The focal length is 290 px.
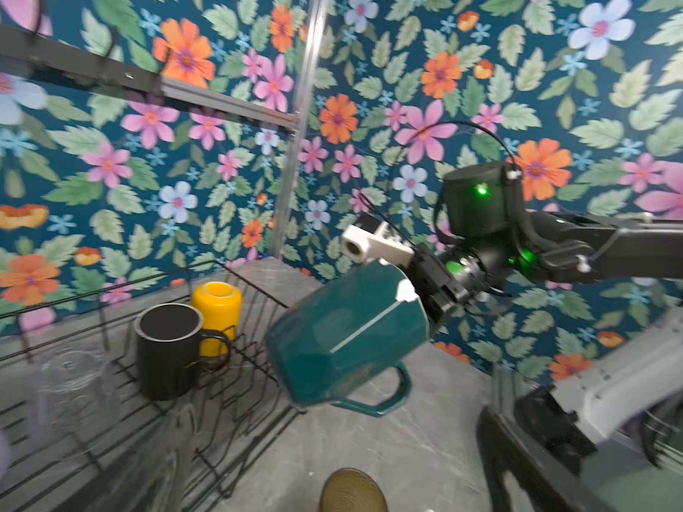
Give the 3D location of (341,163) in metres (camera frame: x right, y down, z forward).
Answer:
(-0.001, -0.249, 0.833)

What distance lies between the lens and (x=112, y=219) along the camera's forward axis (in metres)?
0.534

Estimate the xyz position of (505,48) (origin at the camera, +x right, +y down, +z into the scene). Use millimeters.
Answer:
(343, -406, 610)

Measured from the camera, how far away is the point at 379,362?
203 mm

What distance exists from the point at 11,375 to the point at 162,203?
0.349 metres

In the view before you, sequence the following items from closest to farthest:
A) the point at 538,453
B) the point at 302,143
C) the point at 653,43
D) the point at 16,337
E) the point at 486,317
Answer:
the point at 538,453 < the point at 16,337 < the point at 653,43 < the point at 486,317 < the point at 302,143

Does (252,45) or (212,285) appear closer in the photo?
(212,285)

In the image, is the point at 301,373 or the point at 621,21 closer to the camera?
the point at 301,373

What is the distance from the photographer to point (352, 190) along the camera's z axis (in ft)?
2.736

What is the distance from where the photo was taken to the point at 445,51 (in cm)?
66.0

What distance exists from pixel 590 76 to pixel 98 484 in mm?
815

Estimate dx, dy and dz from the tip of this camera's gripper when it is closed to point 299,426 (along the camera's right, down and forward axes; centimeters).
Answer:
(-6.2, 19.6, 34.6)

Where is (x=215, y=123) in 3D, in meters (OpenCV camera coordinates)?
(-0.284, -0.278, 0.645)

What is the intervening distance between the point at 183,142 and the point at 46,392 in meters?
0.476

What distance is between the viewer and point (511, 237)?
0.961 feet

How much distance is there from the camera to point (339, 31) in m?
0.762

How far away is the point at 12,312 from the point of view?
0.448 m

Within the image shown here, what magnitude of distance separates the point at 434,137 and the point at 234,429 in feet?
2.292

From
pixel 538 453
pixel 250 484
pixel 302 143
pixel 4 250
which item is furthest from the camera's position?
pixel 302 143

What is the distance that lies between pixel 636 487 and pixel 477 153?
65.7cm

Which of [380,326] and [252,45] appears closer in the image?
[380,326]

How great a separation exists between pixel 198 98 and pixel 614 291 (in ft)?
3.020

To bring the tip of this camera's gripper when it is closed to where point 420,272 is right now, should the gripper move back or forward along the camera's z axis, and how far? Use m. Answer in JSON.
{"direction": "forward", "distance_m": 0.174}

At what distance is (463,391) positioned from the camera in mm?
612

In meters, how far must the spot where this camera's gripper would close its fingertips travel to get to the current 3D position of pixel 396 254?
0.229

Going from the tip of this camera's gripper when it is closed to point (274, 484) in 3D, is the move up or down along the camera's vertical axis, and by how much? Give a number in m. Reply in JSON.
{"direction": "down", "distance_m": 0.222}

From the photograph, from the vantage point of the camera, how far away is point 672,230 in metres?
0.272
